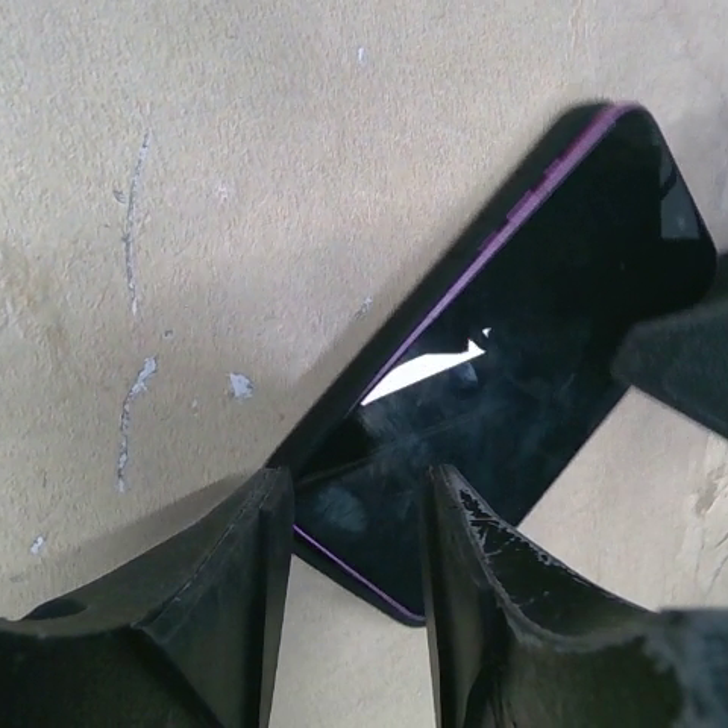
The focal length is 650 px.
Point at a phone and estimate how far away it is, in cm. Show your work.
Location: (476, 390)
Edge pixels: (323, 573), (674, 163)
Size in pixels = √((674 − 323)² + (573 − 163)²) = 540 px
Real size ≈ 15.8 cm
Distance = focal length × real size / size in pixels = 650 × 15.8 / 540 = 19.0 cm
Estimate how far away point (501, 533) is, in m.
0.101
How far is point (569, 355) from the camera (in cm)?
19.7
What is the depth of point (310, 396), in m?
0.162
